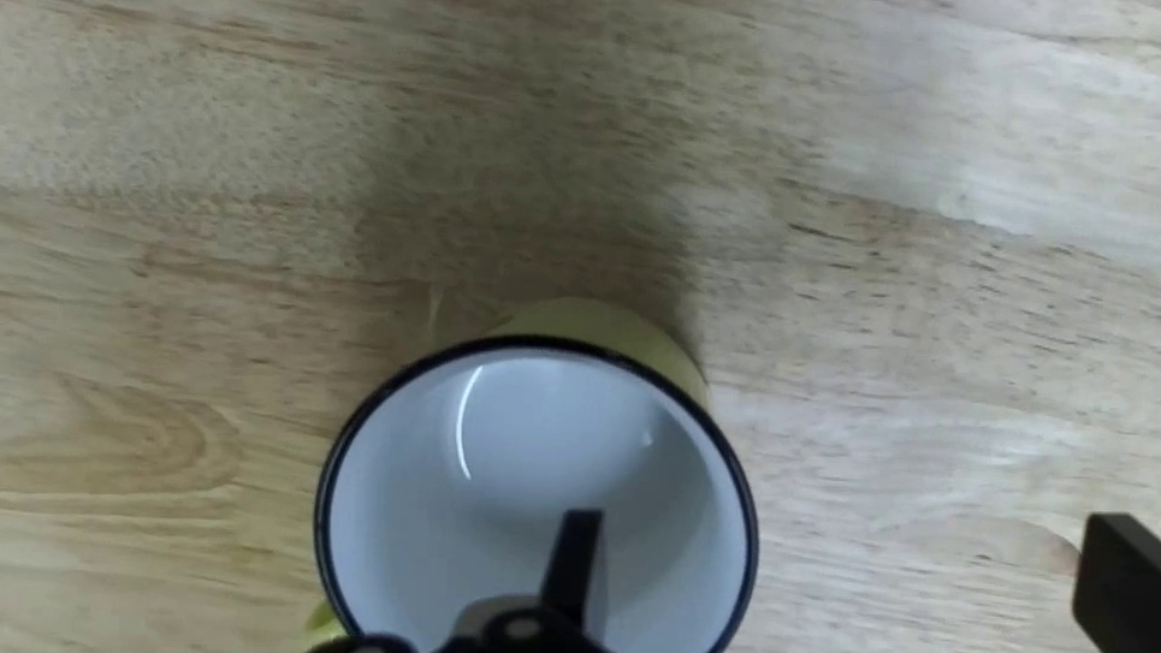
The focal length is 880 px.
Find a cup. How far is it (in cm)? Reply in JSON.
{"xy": [546, 422], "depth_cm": 26.6}
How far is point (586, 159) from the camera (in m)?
0.250
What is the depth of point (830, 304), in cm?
26.3
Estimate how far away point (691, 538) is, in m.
0.242
